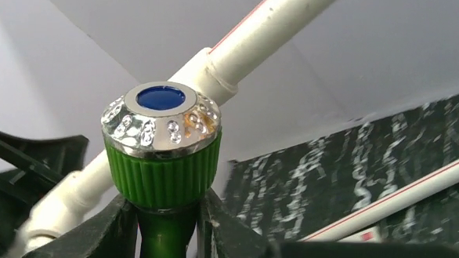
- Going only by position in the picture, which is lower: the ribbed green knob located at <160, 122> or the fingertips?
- The fingertips.
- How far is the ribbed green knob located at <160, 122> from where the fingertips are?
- 0.058 meters.
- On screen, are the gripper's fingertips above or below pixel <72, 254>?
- Above.
